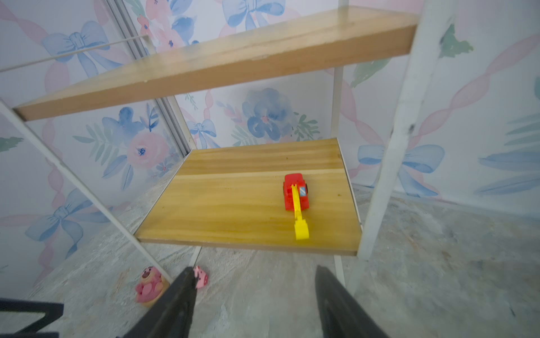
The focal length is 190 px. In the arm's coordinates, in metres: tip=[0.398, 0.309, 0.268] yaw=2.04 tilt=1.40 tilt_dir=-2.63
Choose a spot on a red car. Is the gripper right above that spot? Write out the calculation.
Red car: pixel (295, 193)
Going straight down, the gripper lands: below the picture
Gap right in the picture ≈ 0.036 m
Gap up in the picture ≈ 0.114 m
Picture right, in the arm's axes = (cos(yaw), sin(yaw)) = (cos(2.04), sin(2.04)) = (-0.452, 0.892)
Picture up, in the arm's axes = (-sin(yaw), cos(yaw)) = (-0.892, -0.452)
Move = gap right × picture right + gap up × picture up = 0.036 × (-0.452, 0.892) + 0.114 × (-0.892, -0.452) = (-0.118, -0.019) m
Goal = tip + move = (0.398, 0.309) + (-0.118, -0.019) = (0.280, 0.290) m
Length of the move = √((-0.118)² + (-0.019)²) = 0.120 m
Lined up (within 0.02 m)? 0.120 ≥ 0.02, so no
